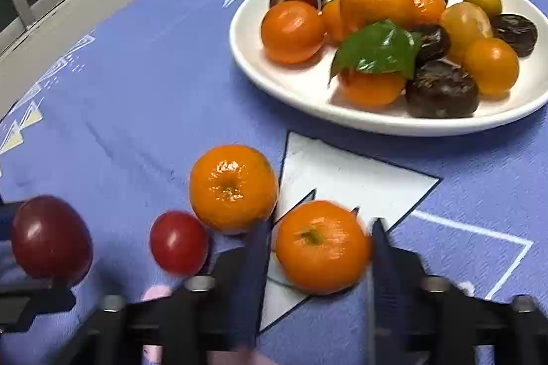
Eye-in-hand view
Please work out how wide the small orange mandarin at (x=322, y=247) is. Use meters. approx. 0.035 m
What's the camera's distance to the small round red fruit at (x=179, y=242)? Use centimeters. approx. 11.8 cm
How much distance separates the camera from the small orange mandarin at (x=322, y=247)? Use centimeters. approx. 10.7 cm
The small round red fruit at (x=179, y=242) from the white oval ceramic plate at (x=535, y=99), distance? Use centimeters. approx. 18.8 cm
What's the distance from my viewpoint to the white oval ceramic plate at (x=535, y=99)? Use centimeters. approx. 13.0 cm
